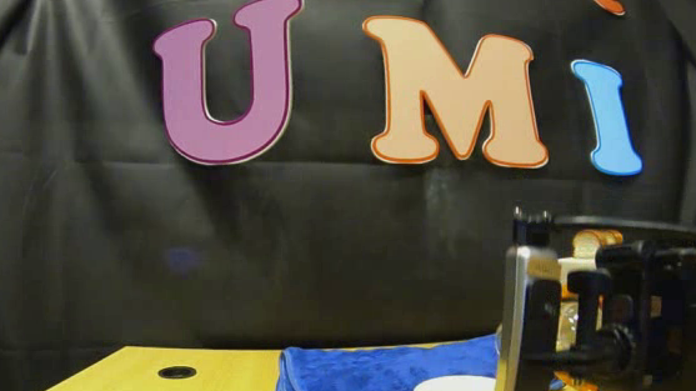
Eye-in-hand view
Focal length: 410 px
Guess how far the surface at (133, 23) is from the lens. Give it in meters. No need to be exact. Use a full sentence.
The depth of the surface at (133, 23) is 0.64 meters.
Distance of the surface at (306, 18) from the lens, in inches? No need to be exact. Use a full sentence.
Relative to the camera, the surface at (306, 18) sits at a depth of 27 inches.
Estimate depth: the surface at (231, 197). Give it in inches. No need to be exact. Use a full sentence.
The depth of the surface at (231, 197) is 24 inches.
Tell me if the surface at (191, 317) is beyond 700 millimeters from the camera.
No.
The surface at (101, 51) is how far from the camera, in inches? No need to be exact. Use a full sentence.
The surface at (101, 51) lies at roughly 25 inches from the camera.
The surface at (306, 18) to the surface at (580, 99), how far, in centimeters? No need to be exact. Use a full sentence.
The straight-line distance between the surface at (306, 18) and the surface at (580, 99) is 57 centimeters.
